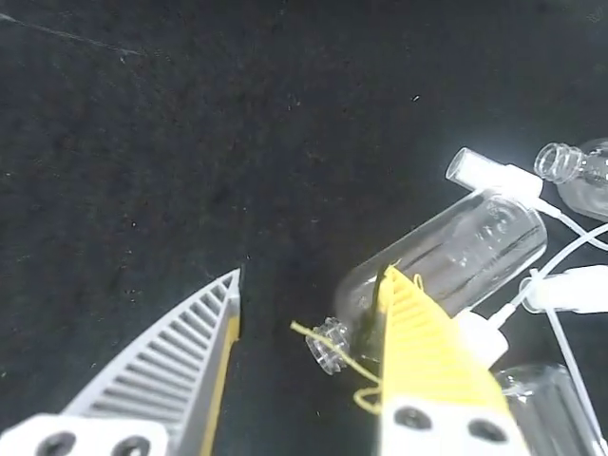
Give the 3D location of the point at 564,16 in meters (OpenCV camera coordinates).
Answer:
(0.177, -0.134, 0.280)

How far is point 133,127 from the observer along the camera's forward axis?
0.214 m

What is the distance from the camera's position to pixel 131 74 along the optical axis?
0.223 meters

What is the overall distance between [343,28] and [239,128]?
0.298 feet

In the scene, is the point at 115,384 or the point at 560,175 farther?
the point at 560,175

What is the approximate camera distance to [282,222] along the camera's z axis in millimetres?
209

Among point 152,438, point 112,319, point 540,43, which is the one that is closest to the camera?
point 152,438

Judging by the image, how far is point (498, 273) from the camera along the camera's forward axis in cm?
18.5

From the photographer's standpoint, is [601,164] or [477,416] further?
[601,164]

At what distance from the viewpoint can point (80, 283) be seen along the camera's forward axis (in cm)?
18.7

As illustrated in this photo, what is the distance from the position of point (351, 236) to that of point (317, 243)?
0.057ft

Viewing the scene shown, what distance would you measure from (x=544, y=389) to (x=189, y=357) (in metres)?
0.144

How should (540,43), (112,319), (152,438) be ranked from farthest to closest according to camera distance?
(540,43), (112,319), (152,438)

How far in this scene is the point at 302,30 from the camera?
0.247 metres

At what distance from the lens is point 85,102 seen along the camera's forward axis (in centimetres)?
21.4

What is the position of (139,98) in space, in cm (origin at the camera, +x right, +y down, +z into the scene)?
(-7.8, -6.3, 21.9)

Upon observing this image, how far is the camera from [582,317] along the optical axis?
215mm

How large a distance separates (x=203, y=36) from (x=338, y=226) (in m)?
0.128

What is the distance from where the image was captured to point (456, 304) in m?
0.182

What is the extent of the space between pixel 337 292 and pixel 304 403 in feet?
0.163

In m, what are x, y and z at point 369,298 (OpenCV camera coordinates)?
(0.031, 0.031, 0.173)

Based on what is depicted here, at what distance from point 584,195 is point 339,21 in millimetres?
162

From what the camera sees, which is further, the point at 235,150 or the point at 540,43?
the point at 540,43
